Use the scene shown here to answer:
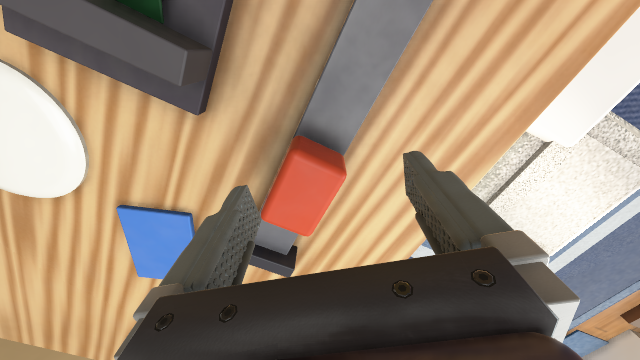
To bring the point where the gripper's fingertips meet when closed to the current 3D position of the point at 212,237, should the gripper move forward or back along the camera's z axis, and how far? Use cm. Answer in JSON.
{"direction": "back", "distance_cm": 4.3}

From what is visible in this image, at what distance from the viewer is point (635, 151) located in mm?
755

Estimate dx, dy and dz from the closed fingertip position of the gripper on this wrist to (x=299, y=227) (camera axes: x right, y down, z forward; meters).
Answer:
(-0.026, 0.044, 0.100)

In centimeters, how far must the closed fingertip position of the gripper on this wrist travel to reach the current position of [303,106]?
15.0

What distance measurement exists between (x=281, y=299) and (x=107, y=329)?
655mm

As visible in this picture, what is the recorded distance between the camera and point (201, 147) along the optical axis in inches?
11.76

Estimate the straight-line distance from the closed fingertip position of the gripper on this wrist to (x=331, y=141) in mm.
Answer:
122

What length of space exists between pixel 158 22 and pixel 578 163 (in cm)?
109.1

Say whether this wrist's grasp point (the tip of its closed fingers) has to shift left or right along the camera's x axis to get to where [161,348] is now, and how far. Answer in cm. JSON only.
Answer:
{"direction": "left", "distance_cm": 4.1}

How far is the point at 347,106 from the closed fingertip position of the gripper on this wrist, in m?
0.126

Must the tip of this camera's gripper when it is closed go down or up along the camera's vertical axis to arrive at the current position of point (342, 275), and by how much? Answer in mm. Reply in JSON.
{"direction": "down", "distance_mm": 19}

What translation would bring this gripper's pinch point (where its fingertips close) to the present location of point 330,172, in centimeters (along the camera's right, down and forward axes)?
(0.5, -1.2, 7.0)

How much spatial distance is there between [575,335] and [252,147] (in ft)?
8.942

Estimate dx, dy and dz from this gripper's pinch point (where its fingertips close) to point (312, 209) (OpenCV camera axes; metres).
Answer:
(-0.012, 0.024, 0.089)

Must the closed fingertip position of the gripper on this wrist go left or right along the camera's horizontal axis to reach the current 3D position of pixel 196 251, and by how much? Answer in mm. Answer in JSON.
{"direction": "left", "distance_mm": 56}

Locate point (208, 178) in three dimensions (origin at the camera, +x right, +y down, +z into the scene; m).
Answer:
(-0.146, -0.002, 0.319)

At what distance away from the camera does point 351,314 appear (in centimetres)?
5.4

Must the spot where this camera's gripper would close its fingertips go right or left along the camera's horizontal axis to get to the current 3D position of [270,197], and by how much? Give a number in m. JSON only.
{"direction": "left", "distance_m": 0.053}

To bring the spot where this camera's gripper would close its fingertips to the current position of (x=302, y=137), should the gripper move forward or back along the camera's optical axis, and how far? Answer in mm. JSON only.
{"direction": "forward", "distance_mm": 94}

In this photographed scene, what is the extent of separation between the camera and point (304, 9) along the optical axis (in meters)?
0.230
